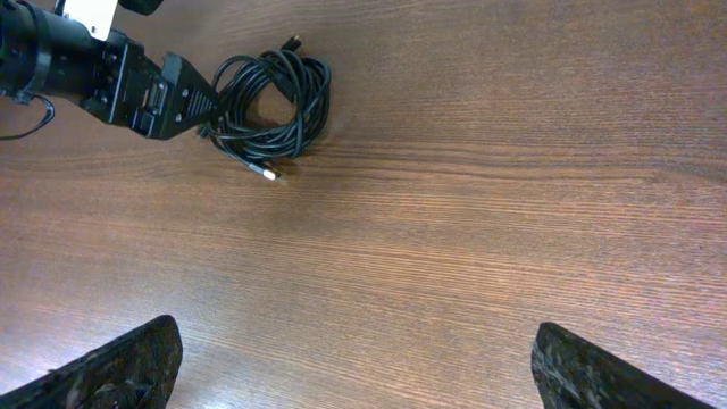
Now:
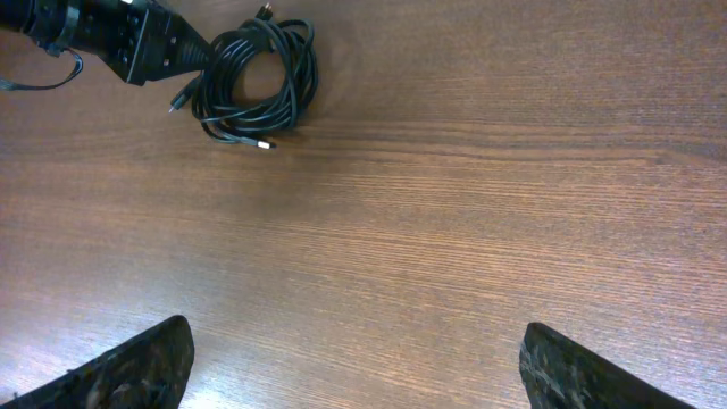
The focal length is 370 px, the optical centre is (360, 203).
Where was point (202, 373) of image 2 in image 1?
[212, 385]
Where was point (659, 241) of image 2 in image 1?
[658, 256]
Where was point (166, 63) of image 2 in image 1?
moved
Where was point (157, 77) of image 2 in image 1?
moved
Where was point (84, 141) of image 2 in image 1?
[104, 159]
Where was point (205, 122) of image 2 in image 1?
[220, 142]
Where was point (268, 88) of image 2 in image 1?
[280, 113]
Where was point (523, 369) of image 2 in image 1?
on the gripper
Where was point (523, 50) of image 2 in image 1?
[523, 76]
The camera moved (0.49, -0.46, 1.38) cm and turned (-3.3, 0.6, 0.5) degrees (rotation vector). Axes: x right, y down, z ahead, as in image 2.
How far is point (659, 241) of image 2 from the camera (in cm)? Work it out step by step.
Match in image 1: (658, 256)
Lens distortion: small
With the camera's turn undone = (658, 256) rotated by (3.3, -0.6, -0.5) degrees = (650, 232)
Disparity in x = 650 - 659 = -9 px, too small to triangulate
Estimated depth: about 24.1 cm
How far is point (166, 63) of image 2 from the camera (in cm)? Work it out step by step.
Match in image 1: it moved, so can't triangulate
Estimated depth: about 32.1 cm
